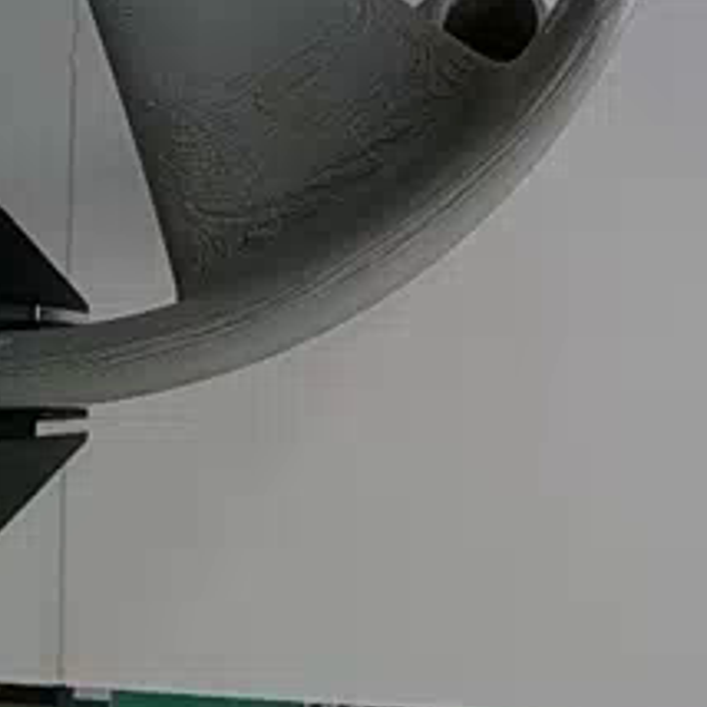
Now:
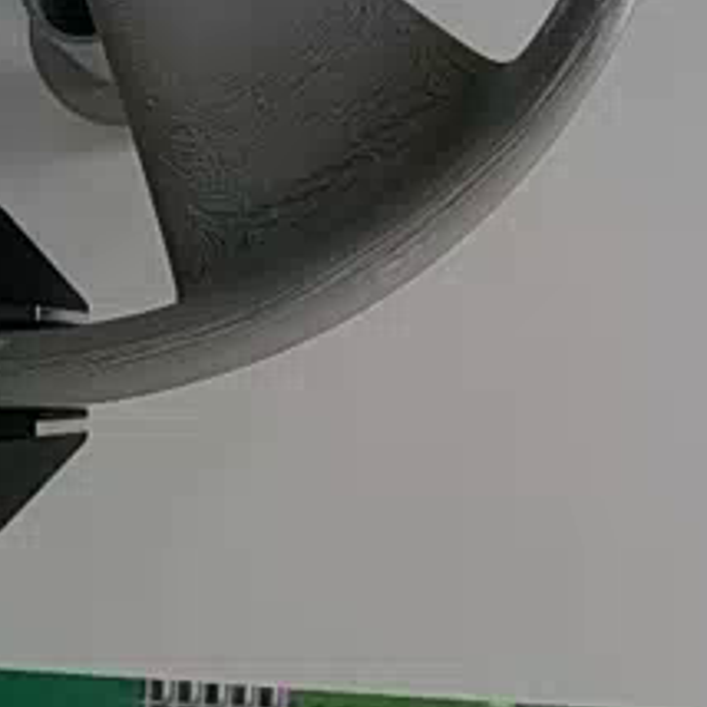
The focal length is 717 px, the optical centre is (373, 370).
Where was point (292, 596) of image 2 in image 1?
[604, 621]
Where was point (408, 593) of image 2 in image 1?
out of view
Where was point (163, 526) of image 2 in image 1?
[471, 554]
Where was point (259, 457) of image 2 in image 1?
[566, 480]
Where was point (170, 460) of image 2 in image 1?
[476, 486]
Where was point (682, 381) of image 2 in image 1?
out of view
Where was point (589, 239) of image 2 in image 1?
out of view
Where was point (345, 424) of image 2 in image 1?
[653, 442]
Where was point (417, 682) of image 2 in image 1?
out of view
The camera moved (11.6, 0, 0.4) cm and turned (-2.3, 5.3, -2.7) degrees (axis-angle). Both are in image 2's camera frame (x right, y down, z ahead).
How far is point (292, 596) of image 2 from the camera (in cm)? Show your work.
Match in image 1: (604, 621)
Lens distortion: small
Corrected for the turn = (604, 621) rotated by (2.3, -5.3, 2.7) degrees = (519, 592)
Parallax in x = 519 − 292 = 227 px
Pixels from centre = 519 − 373 = 146 px
Depth = (focal length × move right − pixels from centre × move ahead) / parallax = (717 × 11.6 − 146 × 0.4) / 227 = (8317.2 − 58.4) / 227 = 8258.8 / 227 = 36.4 cm
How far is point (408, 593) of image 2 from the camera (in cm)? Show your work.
Match in image 1: out of view, so can't triangulate
Estimated depth ≈ 36.3 cm
